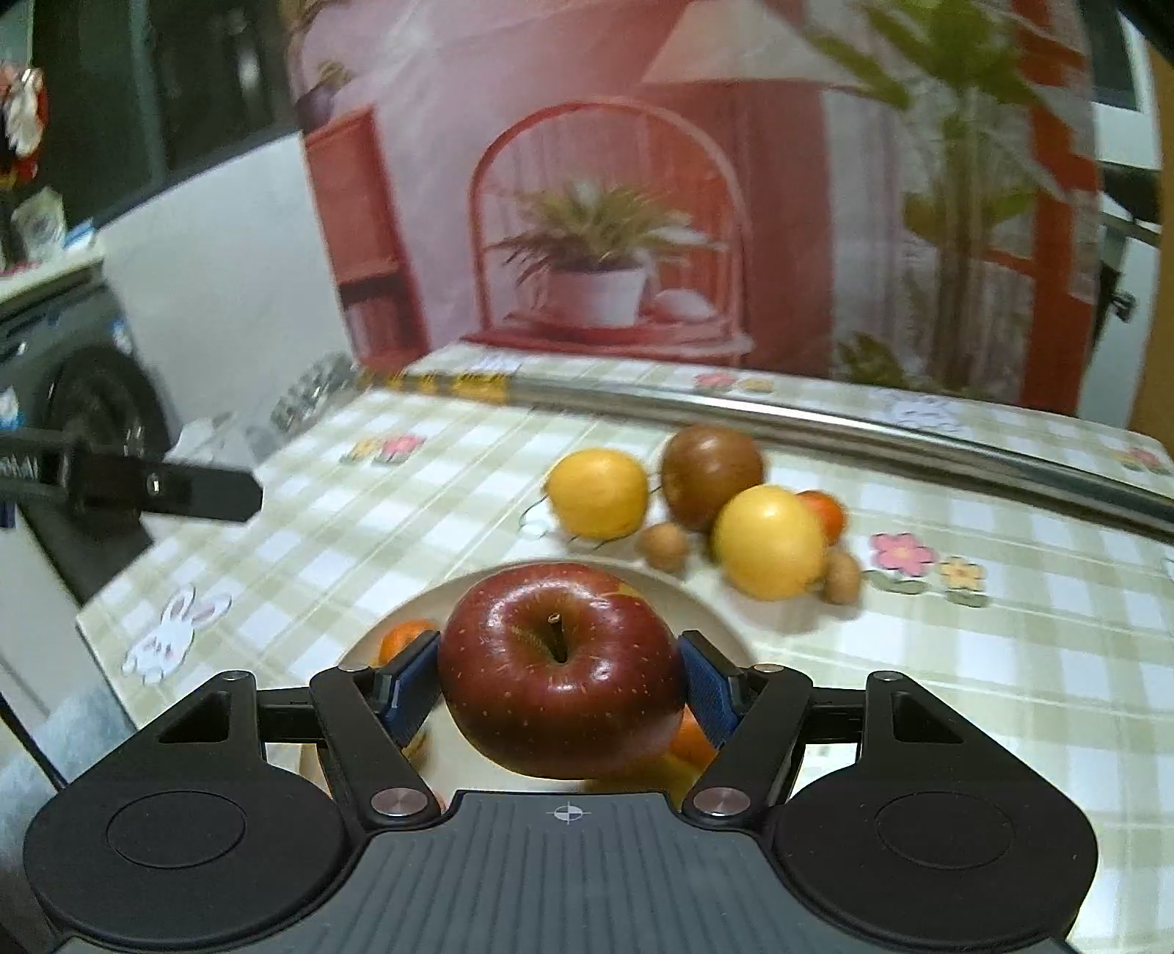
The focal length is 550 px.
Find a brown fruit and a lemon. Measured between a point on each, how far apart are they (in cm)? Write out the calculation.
Brown fruit: pixel (706, 465), depth ≈ 29.8 cm
Lemon: pixel (596, 488), depth ≈ 31.2 cm
Offset in the image plane ≈ 6.2 cm
Depth offset = 31.2 - 29.8 = 1.4 cm
Distance = √(offset in the image plane² + depth offset²) = √(6.2² + 1.4²) = 6.4 cm
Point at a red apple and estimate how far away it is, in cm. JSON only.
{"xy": [560, 671], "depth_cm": 11.2}
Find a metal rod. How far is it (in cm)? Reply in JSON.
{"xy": [952, 461], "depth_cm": 31.8}
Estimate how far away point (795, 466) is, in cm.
37.4
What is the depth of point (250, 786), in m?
0.054
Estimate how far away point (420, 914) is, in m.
0.040
